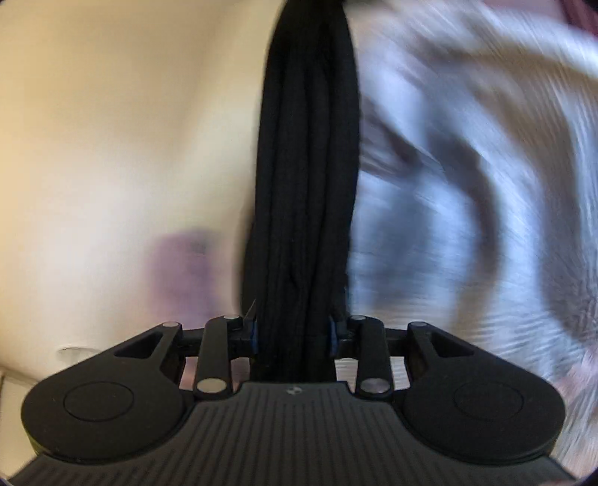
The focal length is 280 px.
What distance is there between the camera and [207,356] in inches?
3.01

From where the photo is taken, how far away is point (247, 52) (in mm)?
437

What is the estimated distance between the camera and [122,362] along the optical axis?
0.208 feet

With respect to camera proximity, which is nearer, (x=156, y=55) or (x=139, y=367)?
(x=139, y=367)

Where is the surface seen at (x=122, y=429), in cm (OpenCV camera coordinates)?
(-3.7, 3.9, 4.0)

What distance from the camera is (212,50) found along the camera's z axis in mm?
517

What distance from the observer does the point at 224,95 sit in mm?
489

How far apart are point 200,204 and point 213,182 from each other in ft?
0.212

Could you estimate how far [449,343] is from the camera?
0.263ft

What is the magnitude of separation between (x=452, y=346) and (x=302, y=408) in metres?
0.056

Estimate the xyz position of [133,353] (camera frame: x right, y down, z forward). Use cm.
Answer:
(-5.5, 3.7, 7.8)

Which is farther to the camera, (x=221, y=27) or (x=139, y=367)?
(x=221, y=27)

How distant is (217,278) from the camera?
20.76 inches

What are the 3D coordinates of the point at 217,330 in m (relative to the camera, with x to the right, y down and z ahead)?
(-0.028, 0.031, 0.094)

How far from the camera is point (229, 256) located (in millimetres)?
561

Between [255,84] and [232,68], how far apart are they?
68 millimetres

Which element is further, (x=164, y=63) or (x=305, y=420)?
(x=164, y=63)

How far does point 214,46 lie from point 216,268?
0.512 m

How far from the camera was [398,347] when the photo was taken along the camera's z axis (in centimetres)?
9.6

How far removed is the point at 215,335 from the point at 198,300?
452 millimetres

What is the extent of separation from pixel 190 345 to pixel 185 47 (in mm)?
684

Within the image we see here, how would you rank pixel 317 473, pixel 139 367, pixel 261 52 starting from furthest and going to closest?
pixel 261 52 > pixel 139 367 > pixel 317 473

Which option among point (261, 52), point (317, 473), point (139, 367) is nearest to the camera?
point (317, 473)
